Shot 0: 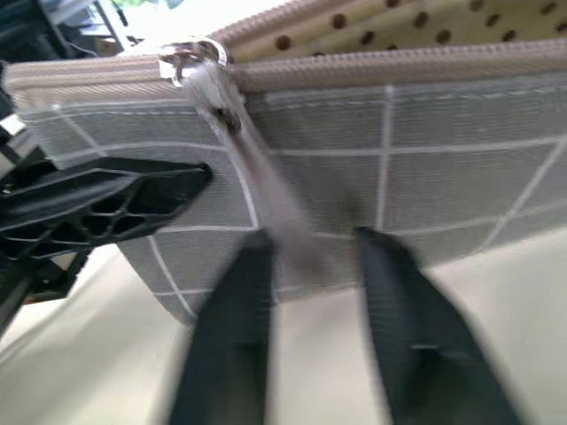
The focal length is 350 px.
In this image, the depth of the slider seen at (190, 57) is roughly 7.4 centimetres.
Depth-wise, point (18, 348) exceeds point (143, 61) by 13.8 centimetres.
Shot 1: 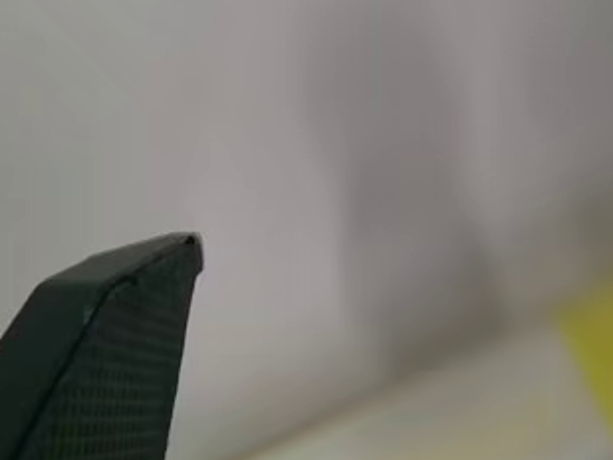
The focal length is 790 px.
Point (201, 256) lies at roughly 10.5 centimetres from the camera.
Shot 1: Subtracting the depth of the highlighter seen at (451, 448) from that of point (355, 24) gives 2.7 centimetres.
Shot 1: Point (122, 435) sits 7.8 centimetres from the camera.
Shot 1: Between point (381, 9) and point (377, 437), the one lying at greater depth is point (381, 9).
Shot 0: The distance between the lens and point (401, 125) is 9.0 centimetres.
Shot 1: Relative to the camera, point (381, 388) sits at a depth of 13.5 centimetres.
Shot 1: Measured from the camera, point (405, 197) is 14.5 centimetres away.
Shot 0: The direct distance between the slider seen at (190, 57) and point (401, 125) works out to 5.4 centimetres.
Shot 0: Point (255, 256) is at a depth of 8.0 centimetres.
